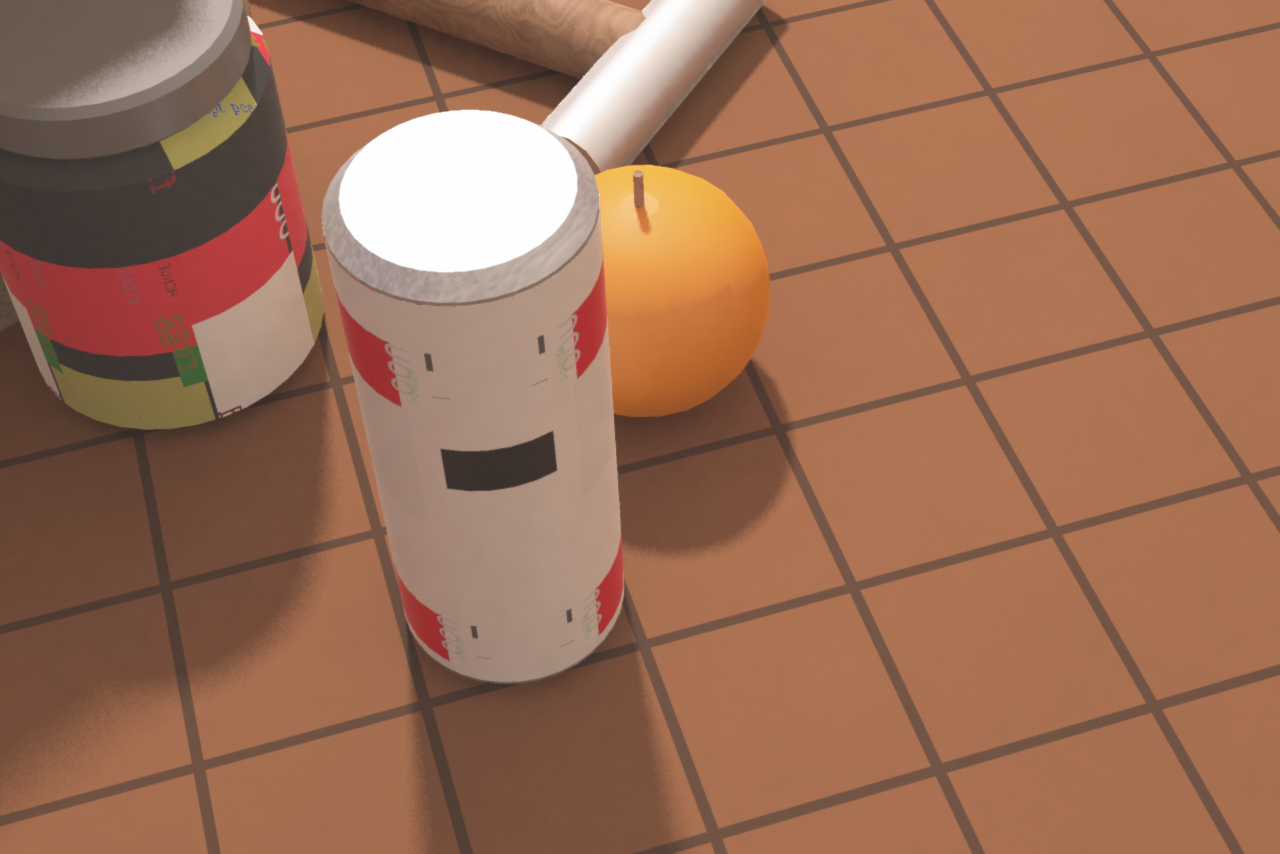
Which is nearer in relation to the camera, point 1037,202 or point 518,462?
point 518,462

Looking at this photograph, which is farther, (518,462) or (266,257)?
(266,257)

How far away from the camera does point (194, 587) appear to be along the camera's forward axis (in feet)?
1.55

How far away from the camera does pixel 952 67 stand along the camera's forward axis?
0.59 metres

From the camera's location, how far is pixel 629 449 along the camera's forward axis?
0.50 metres

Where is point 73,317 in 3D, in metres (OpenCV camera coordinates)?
(-0.138, -0.027, 0.470)

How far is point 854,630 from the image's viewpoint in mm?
459

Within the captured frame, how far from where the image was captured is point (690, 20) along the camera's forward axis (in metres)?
0.57

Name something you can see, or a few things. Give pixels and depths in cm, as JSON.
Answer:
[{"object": "can", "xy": [484, 386], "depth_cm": 37.0}]

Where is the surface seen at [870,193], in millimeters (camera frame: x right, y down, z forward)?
(66, -67, 558)

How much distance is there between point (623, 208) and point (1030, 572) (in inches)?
5.21

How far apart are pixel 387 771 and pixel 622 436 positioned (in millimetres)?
111

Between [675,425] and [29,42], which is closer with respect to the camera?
[29,42]

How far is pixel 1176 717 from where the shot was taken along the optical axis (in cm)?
44.1

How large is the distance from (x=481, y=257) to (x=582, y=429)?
5.4 cm

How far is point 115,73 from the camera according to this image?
432 mm

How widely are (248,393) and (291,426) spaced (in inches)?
0.57

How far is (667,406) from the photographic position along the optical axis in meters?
0.48
